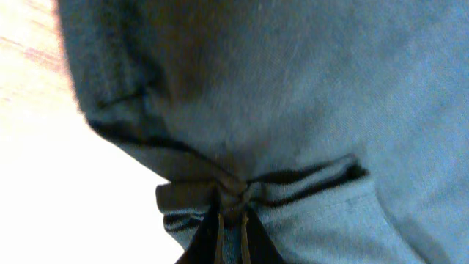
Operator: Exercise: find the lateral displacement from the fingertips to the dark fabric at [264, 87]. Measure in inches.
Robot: 0.5 in to the right
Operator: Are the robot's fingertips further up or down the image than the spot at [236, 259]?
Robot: up
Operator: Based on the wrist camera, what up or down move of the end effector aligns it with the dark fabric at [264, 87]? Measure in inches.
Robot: 1.9 in up
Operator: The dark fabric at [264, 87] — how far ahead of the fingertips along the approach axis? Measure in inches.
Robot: 0.8 in
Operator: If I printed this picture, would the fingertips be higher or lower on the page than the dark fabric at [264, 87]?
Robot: lower
